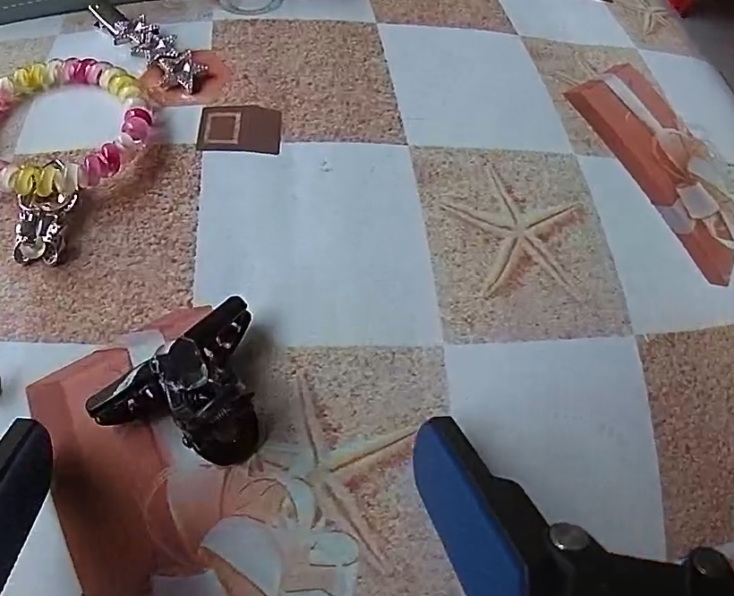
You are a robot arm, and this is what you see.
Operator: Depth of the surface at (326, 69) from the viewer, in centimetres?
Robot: 18.1 centimetres
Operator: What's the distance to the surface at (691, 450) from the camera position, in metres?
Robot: 0.137 metres
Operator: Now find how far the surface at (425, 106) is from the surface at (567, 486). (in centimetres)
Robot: 12.5 centimetres
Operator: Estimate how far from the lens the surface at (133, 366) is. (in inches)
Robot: 4.9 inches
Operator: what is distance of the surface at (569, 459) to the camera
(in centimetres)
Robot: 13.1 centimetres
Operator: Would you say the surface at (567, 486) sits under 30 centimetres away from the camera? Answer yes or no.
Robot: Yes
